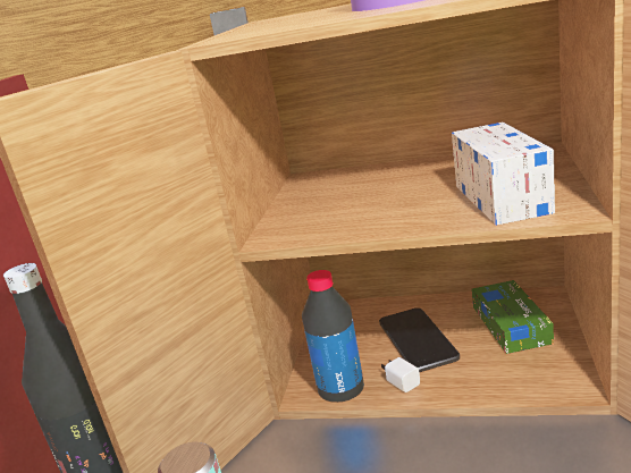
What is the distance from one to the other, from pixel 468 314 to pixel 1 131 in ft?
2.199

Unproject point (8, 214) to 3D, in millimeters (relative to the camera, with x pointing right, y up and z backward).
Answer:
(-527, 37, -1044)

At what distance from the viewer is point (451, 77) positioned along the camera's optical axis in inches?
32.97

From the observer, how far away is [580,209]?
0.639 meters

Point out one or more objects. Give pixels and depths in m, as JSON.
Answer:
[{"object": "bottle", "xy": [331, 340], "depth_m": 0.741}, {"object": "phone", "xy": [419, 339], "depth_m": 0.858}, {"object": "box", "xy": [504, 172], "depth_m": 0.617}]

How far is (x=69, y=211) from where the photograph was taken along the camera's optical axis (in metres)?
0.532

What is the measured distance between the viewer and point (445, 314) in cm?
92.0

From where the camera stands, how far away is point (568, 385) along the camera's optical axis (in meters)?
0.732

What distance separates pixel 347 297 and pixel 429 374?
0.819 ft

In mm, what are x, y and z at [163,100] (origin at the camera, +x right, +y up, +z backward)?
(-148, 133, -596)

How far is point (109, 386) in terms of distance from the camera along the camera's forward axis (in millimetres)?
584

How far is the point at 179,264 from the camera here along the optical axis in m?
0.635

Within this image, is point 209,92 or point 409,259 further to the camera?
point 409,259

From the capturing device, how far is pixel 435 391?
76.3 cm

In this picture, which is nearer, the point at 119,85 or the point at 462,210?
the point at 119,85

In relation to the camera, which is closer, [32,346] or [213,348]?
[32,346]

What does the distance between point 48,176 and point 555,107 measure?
25.48 inches

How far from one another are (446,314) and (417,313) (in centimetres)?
4.4
